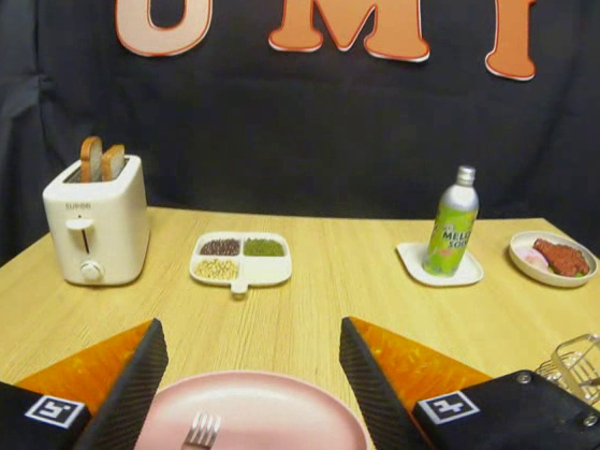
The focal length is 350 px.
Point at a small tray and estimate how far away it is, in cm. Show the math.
Location: (261, 271)
Opposite edges: (189, 261), (291, 267)
Size in pixels = √((291 - 189)² + (267 - 261)²) = 102 px
Actual size ≈ 16.0 cm
Depth = focal length × actual size / size in pixels = 350 × 16.0 / 102 = 54.9 cm
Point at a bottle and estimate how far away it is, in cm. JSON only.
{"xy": [456, 212], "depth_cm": 45.8}
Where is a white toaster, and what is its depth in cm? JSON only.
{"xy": [99, 208], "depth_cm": 42.9}
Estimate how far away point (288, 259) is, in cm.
55.1
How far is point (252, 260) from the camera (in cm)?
54.5
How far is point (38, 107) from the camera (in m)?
0.821
